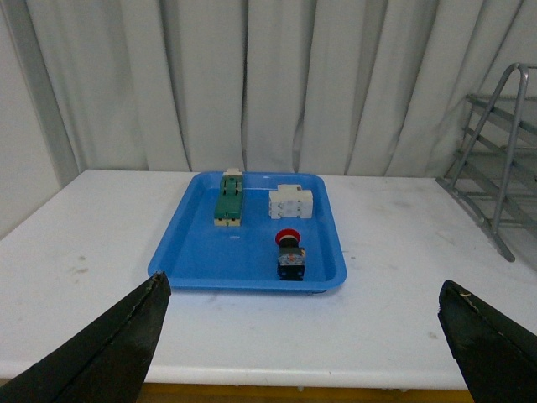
[request] how much further does the gripper need to advance to be level with the button at (289, 251)
A) 562 millimeters B) 295 millimeters
[reply] B)
